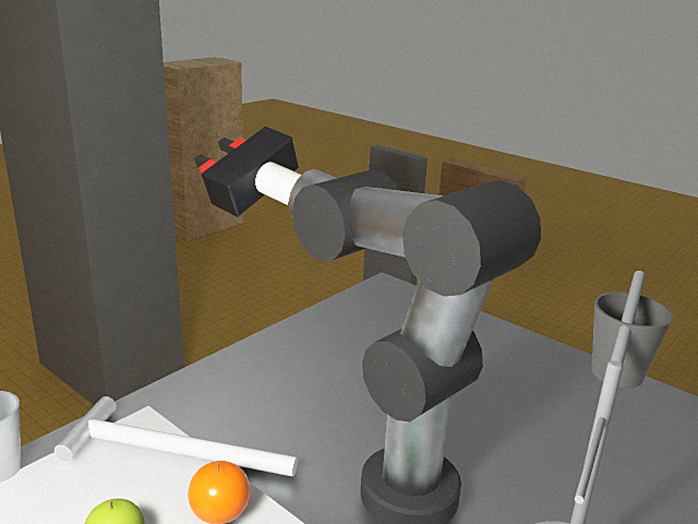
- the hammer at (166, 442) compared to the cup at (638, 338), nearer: The cup.
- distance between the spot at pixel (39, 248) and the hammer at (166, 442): 1.5 m.
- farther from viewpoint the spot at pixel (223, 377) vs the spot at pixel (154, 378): The spot at pixel (154, 378).
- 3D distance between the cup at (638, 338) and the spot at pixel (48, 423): 2.0 m.
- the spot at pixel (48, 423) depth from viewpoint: 2.2 m.
